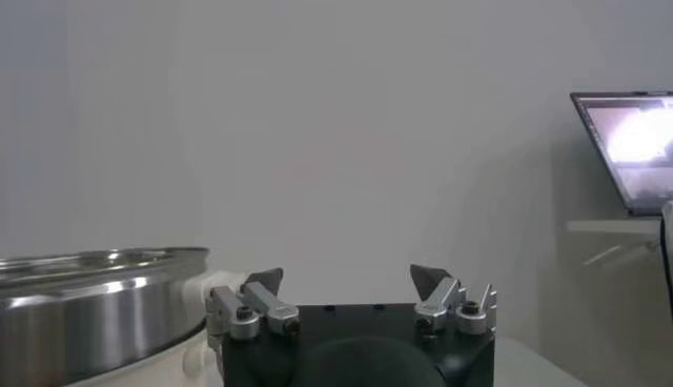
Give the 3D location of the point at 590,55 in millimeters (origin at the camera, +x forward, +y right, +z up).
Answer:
(730, 536, 308)

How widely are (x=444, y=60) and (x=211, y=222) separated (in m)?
0.582

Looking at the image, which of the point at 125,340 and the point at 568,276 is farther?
the point at 568,276

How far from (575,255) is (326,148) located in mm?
558

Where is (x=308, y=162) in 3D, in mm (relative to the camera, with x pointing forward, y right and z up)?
(705, -61, 76)

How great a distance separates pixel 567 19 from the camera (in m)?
0.732

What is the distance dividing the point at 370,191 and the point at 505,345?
1.204 feet

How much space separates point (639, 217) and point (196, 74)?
828 mm

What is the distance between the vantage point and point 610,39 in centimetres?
73.2

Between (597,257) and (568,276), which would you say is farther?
(568,276)

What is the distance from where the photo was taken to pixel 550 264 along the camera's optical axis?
70.6cm

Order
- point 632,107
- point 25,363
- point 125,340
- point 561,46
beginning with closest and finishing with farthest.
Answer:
point 25,363, point 125,340, point 632,107, point 561,46

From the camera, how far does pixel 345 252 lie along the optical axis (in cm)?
70.3

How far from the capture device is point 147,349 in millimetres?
282

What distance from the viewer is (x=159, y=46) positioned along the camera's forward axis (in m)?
0.694

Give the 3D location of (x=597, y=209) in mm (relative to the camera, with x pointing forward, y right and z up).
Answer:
(711, 537, -21)

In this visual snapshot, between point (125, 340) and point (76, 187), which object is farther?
point (76, 187)

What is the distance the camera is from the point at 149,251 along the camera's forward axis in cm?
48.5

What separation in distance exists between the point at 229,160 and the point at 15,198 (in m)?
0.418

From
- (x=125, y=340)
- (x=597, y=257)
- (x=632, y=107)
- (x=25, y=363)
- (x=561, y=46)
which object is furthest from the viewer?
(x=561, y=46)

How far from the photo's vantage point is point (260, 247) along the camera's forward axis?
0.695 meters

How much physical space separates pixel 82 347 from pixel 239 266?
0.448 metres

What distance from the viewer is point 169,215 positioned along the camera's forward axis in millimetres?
687
